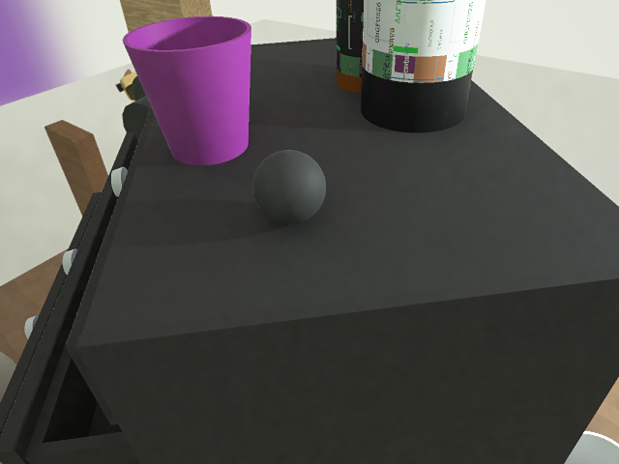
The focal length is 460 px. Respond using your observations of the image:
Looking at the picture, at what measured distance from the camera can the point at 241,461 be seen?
0.290m

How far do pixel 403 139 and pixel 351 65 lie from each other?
0.359ft

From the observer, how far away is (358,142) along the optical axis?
1.161 ft

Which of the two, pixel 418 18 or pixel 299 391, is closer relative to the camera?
pixel 299 391

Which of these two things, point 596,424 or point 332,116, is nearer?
point 332,116

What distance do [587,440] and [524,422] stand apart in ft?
0.878

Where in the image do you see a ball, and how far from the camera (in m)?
(288, 187), 0.246 m

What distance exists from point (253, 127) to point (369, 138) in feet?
0.321

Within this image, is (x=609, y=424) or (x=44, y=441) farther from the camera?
(x=609, y=424)

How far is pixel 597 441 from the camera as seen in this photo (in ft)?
1.626

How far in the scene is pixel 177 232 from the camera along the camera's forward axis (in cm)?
27.4

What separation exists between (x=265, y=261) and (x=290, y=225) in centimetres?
3.4

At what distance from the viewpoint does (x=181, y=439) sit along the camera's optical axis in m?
0.266

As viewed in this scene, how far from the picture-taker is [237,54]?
29.4 cm

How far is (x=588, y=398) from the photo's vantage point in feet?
0.981

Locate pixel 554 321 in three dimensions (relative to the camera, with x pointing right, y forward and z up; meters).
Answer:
(0.129, 0.243, -0.047)

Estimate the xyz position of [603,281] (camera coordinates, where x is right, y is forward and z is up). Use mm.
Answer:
(146, 228, -25)

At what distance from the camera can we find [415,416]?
0.284m

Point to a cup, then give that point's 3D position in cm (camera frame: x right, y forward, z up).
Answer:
(196, 84), at (-7.1, 29.0, 9.3)
